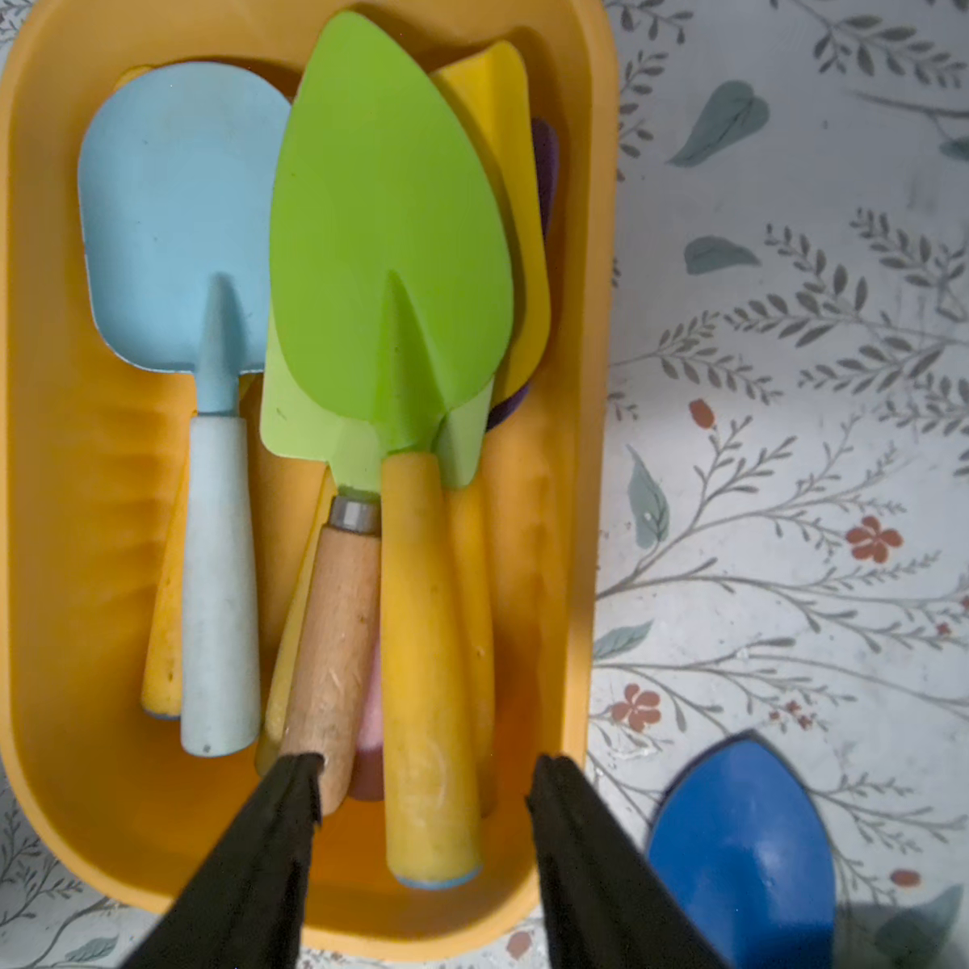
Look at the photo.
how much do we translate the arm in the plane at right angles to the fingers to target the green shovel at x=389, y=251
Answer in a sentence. Correction is 1.3 cm to the left and 7.1 cm up.
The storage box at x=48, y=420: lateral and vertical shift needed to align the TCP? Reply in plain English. 12.0 cm to the left and 2.6 cm up in the gripper's frame.
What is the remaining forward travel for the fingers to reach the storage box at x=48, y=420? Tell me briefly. Approximately 9.6 cm.
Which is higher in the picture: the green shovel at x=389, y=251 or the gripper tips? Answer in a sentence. The green shovel at x=389, y=251 is higher in the picture.
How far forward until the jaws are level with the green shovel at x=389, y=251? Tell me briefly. 10.7 cm.
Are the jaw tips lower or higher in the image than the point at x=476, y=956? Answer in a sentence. In the image, the jaw tips appear higher than the point at x=476, y=956.
